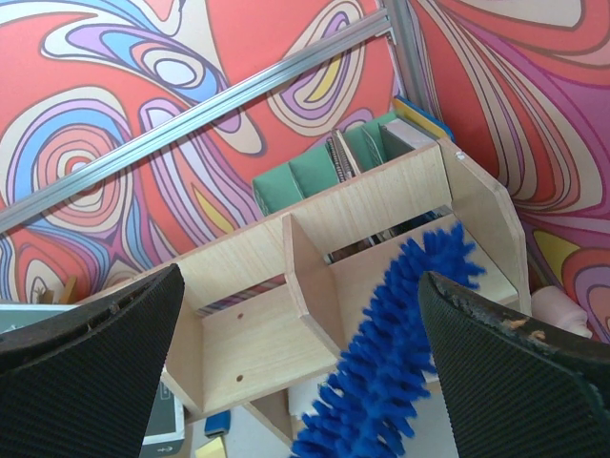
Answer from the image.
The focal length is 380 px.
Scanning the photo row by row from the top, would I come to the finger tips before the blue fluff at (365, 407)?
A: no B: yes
B

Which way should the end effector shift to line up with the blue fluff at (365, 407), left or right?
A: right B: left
A

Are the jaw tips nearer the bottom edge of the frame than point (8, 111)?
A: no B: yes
B

